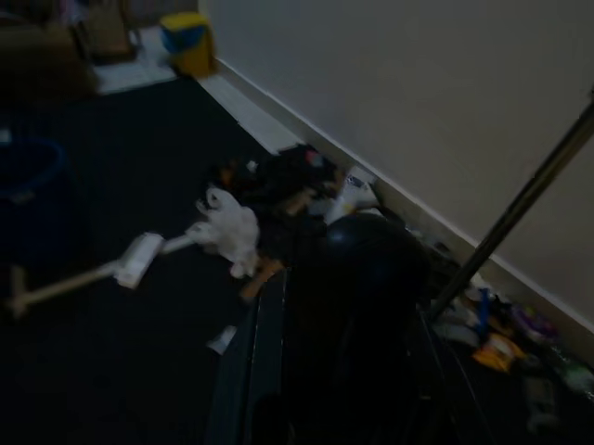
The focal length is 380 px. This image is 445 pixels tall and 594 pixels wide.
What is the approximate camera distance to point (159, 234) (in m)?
0.91

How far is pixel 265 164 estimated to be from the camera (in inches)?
39.27

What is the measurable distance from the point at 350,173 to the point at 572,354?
62.8 cm

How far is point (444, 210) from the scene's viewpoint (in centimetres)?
85.3

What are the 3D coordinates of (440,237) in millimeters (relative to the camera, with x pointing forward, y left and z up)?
(860, -316, -40)

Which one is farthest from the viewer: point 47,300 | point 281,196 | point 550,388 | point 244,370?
point 281,196

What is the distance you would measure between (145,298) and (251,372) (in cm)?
78.7

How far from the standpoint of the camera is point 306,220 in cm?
93.5

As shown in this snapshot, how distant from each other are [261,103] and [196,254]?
0.77 m

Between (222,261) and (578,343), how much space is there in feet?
2.33

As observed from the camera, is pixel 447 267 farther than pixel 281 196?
No

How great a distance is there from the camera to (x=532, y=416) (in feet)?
1.96

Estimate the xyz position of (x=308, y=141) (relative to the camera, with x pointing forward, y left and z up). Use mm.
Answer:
(1219, -21, 255)

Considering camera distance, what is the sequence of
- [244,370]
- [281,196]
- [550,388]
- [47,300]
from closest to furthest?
[244,370], [550,388], [47,300], [281,196]

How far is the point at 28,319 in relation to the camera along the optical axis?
747 mm

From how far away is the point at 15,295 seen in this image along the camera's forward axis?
791 millimetres

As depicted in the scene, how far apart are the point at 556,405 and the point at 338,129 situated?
80.1 cm

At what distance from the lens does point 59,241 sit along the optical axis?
2.725 ft

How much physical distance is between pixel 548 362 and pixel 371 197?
494 millimetres

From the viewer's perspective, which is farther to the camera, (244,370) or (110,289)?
(110,289)

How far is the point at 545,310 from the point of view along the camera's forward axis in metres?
0.70

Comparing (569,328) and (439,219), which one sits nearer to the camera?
(569,328)

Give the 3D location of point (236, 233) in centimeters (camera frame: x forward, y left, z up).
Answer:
(83.4, 14.6, -2.9)
